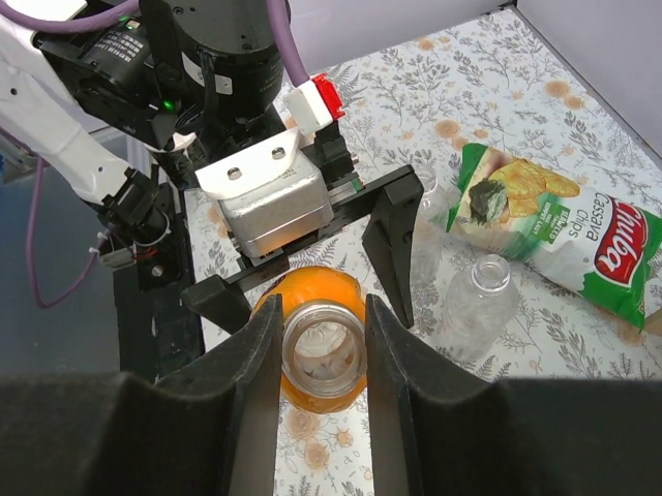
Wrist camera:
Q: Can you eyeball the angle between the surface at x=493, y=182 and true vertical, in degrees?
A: About 81 degrees.
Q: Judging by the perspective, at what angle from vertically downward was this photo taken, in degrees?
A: About 30 degrees.
